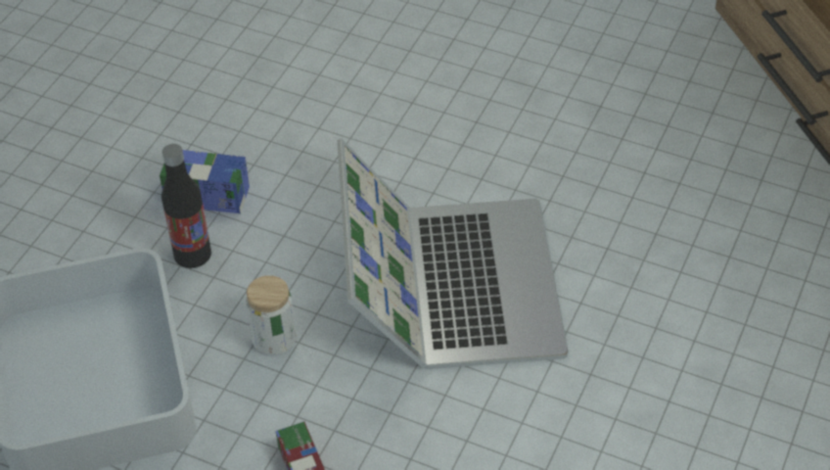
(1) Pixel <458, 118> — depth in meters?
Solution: Close to 2.58 m.
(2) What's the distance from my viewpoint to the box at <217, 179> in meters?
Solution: Its depth is about 2.39 m.
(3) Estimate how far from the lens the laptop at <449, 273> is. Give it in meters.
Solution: The laptop at <449, 273> sits about 2.33 m away.
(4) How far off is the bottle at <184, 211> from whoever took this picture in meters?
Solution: Looks like 2.27 m.
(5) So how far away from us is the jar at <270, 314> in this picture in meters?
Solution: It's about 2.18 m away.
